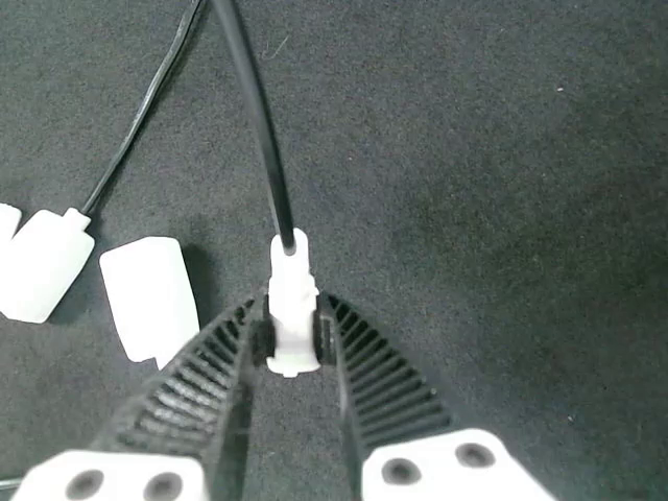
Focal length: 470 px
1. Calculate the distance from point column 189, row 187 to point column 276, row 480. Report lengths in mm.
133 mm
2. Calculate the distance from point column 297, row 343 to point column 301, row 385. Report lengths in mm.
65 mm
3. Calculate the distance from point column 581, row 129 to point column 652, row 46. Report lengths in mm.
39 mm
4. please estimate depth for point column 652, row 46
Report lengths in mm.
170 mm
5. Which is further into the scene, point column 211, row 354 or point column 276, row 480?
point column 276, row 480
